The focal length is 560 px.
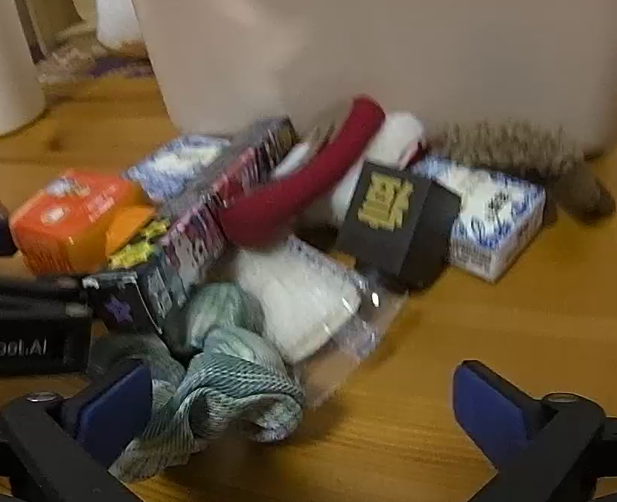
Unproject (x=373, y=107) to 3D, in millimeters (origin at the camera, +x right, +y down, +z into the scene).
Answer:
(31, -68, 262)

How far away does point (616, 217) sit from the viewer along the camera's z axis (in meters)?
0.254

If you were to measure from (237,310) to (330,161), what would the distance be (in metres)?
0.080

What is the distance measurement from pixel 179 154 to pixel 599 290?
0.229 m

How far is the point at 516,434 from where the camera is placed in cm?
10.1

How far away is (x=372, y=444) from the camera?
0.595 ft

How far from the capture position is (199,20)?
0.914 feet

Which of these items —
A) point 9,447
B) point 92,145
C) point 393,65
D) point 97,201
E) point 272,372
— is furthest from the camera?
point 92,145

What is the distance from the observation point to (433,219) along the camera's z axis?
0.214m

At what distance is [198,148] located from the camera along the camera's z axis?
315mm

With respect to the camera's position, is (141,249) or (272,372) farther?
(141,249)

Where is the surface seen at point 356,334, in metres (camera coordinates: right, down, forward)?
(0.017, 0.030, 0.201)

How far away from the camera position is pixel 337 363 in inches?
7.83

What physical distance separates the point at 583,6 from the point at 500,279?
0.134 m

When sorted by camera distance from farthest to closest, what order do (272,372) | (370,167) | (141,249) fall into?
1. (370,167)
2. (141,249)
3. (272,372)

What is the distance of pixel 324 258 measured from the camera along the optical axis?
8.72 inches

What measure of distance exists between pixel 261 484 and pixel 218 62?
220 mm

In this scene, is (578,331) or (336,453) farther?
(578,331)

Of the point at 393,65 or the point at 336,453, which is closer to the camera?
the point at 336,453

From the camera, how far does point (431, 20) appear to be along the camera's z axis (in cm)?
24.7

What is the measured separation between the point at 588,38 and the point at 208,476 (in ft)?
0.823

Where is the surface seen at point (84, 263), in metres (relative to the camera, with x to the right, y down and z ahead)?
(-0.097, 0.006, 0.232)

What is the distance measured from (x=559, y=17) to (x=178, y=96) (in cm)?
21.7
